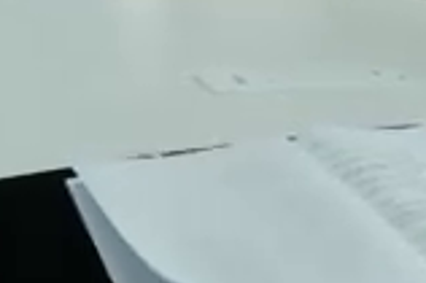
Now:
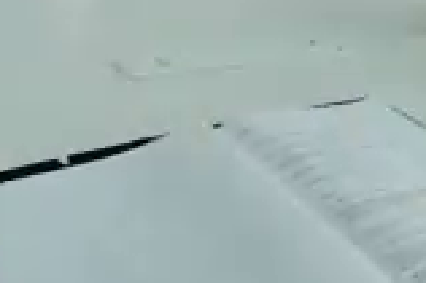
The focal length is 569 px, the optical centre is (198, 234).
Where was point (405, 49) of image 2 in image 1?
out of view
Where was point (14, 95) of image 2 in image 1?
[107, 99]
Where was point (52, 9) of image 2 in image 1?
[135, 24]
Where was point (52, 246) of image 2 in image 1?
[151, 226]
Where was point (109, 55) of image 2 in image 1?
[191, 70]
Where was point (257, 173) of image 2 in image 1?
[327, 180]
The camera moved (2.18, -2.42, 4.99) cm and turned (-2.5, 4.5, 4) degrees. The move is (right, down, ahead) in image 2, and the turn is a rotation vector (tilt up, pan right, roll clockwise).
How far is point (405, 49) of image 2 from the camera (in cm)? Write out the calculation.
Same point in image 1: out of view, so can't triangulate
Depth by eye ≈ 67.4 cm
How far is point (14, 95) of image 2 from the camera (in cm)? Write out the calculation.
Same point in image 1: (107, 99)
Lens distortion: too large to triangulate
Depth by eye ≈ 46.1 cm
